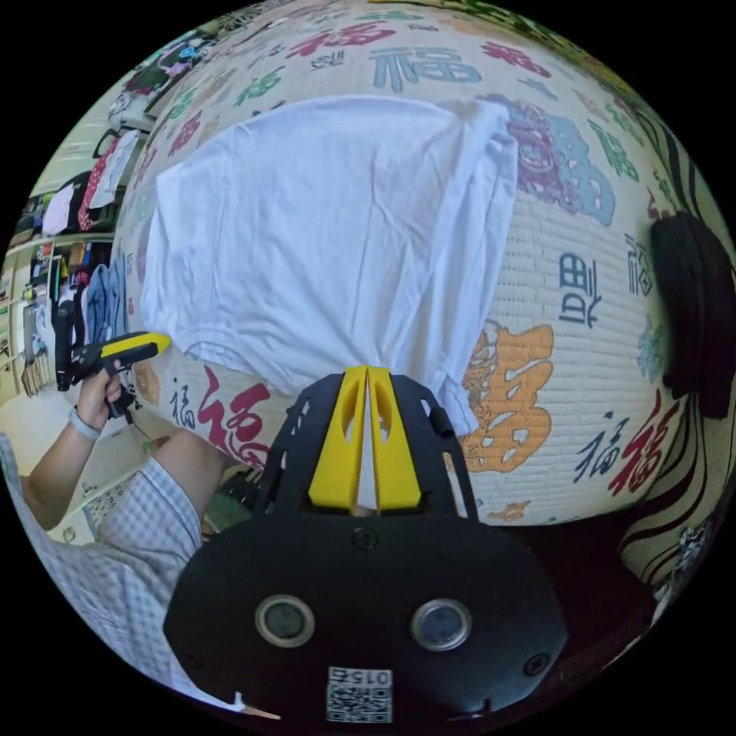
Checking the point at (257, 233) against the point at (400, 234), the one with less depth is the point at (400, 234).
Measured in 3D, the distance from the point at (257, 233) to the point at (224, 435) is 305 millimetres.
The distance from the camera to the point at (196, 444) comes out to 345 millimetres.
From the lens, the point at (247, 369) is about 254 millimetres away.
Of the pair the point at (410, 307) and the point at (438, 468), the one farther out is the point at (410, 307).
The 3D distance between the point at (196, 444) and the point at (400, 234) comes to 487 millimetres.
